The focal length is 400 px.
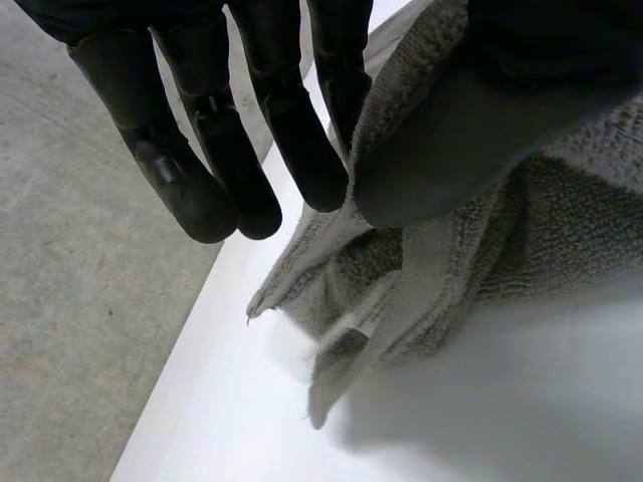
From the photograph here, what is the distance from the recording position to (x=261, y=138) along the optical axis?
0.71m

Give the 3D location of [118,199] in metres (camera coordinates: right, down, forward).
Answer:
(-0.294, -0.065, 0.564)

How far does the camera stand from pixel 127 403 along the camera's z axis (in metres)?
0.54

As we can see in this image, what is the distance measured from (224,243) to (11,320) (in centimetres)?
29.1

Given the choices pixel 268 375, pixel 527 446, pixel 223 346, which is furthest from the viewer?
pixel 223 346

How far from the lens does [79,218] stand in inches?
21.01

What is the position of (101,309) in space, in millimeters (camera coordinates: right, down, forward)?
(-301, 90, 535)

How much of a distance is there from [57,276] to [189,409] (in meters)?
0.26

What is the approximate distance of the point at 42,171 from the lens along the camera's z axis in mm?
516

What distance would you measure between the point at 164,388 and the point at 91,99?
1.374 feet

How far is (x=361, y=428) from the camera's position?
219mm

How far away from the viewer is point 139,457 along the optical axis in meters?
0.47

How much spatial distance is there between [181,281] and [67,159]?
0.23 m

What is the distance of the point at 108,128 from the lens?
568 millimetres

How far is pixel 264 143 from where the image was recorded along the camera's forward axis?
71.4 centimetres

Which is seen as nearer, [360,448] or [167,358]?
[360,448]

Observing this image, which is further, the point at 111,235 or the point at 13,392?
the point at 111,235

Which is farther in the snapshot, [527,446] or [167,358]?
[167,358]

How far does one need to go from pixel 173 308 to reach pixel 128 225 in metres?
0.14

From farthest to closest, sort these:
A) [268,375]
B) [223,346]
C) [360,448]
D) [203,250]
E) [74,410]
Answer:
1. [203,250]
2. [74,410]
3. [223,346]
4. [268,375]
5. [360,448]

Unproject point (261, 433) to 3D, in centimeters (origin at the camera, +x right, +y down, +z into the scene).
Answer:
(-4.6, 14.2, 29.4)

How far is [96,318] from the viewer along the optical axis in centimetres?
53.0

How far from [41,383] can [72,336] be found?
0.06 m
